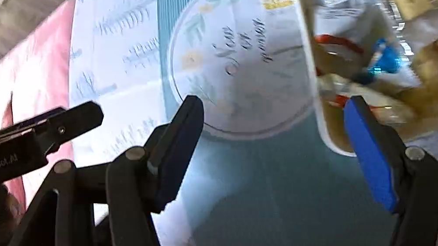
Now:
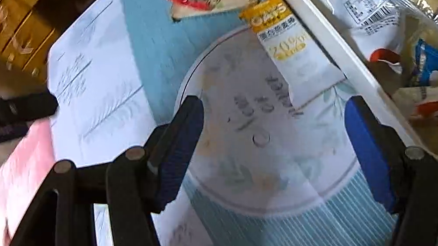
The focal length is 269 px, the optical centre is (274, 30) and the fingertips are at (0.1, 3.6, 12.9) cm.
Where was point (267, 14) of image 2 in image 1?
out of view
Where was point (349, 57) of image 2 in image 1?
[302, 31]
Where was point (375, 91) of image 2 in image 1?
[310, 67]
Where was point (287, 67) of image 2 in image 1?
[270, 17]
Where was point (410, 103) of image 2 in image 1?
[329, 89]
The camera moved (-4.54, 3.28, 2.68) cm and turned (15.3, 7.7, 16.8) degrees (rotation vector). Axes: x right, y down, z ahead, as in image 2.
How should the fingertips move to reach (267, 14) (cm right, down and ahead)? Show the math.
Same point in image 1: out of view, so can't triangulate
Estimated depth ~ 28.3 cm
Right of the camera = (x - centre x) * depth / focal length = (267 - 274) * 28.3 / 269 = -0.7 cm
Down from the camera = (y - centre y) * depth / focal length = (14 - 30) * 28.3 / 269 = -1.7 cm
From the fingertips = (right, down, depth) - fingertips = (-0.7, -1.7, 28.3) - (0.1, 3.6, 12.9) = (-0.8, -5.3, 15.4) cm
Is that point where the fingertips would close? no
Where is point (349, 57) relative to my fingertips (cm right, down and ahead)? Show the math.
Same point in image 1: (302, 31)
Lens distortion: small
Without the rotation = (302, 31) rotated by (-15.3, -7.7, -16.8) degrees = (276, 100)
Shift in x = 276 - 349 = -73 px
Pixels from centre = 276 - 274 = 2 px
Depth = (focal length * move right - pixels from centre * move ahead) / shift = (269 * (-4.54) - 2 * 2.68) / (-73) = (-1221.26 - 5.36) / (-73) = -1226.62 / (-73) = 16.8 cm
Right of the camera = (x - centre x) * depth / focal length = (349 - 274) * 16.8 / 269 = 4.7 cm
Down from the camera = (y - centre y) * depth / focal length = (57 - 30) * 16.8 / 269 = 1.7 cm
From the fingertips = (right, down, depth) - fingertips = (4.7, 1.7, 16.8) - (0.1, 3.6, 12.9) = (4.6, -1.9, 3.9) cm
Is that point where the fingertips would close? no
